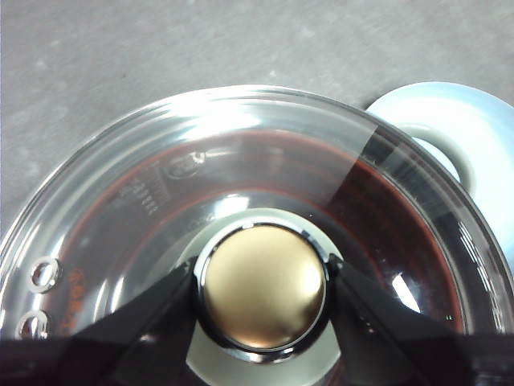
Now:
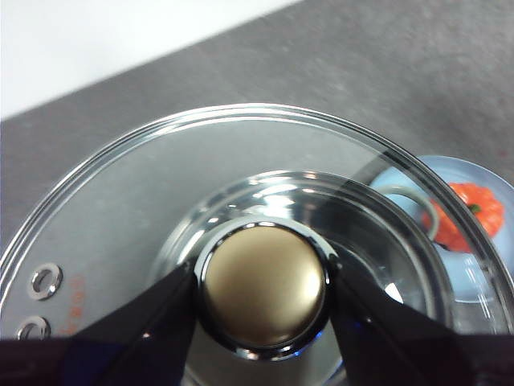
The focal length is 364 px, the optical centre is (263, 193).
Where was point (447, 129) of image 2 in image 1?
[455, 50]
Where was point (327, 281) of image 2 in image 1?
moved
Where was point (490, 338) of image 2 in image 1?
on the gripper
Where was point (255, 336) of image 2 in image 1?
moved
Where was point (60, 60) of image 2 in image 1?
out of view
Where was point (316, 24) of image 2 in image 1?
out of view
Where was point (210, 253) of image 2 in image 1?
moved
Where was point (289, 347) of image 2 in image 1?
moved
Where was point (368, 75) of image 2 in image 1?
out of view
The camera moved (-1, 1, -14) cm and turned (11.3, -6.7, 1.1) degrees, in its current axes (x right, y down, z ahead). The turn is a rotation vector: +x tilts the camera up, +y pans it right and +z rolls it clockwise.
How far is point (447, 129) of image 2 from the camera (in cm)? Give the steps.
Match in image 1: (455, 50)
Lens distortion: small
With the camera's turn undone = (455, 50) rotated by (-11.3, 6.7, -1.1) degrees = (498, 117)
Shift in x = 498 - 447 = 51 px
Pixels from centre = 498 - 263 = 235 px
Depth = (focal length * move right - pixels from centre * move ahead) / shift = (364 * (-1) - 235 * (-14)) / 51 = (-364 - (-3290)) / 51 = 2926 / 51 = 57.4 cm
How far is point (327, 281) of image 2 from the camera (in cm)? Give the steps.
Match in image 1: it moved, so can't triangulate
Depth ~ 11.4 cm
